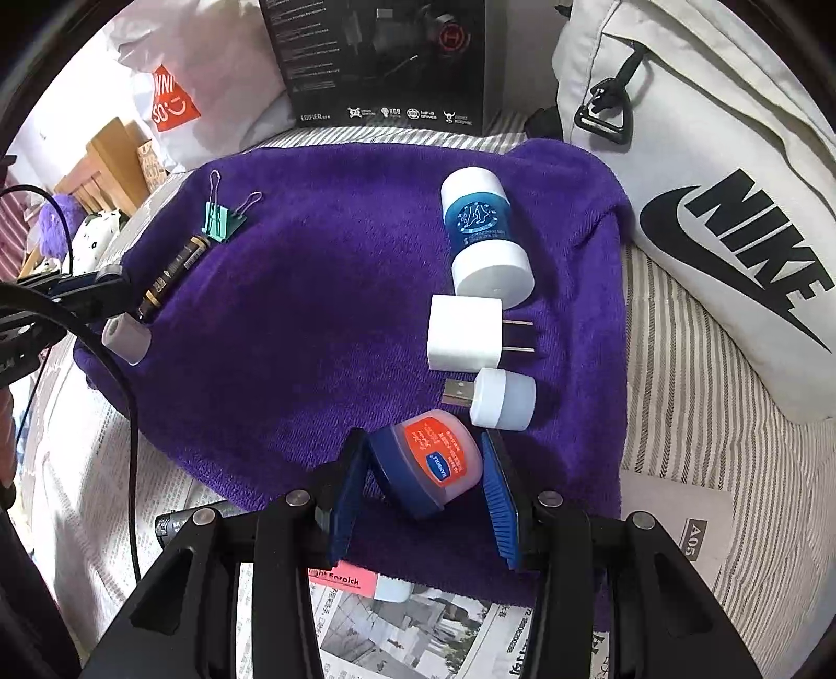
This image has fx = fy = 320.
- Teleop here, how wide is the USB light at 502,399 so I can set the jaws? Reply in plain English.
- To grasp the USB light at 502,399, the gripper must open about 2.2 cm.
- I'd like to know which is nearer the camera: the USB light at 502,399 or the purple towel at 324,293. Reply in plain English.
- Between the USB light at 502,399 and the purple towel at 324,293, the lens is nearest to the USB light.
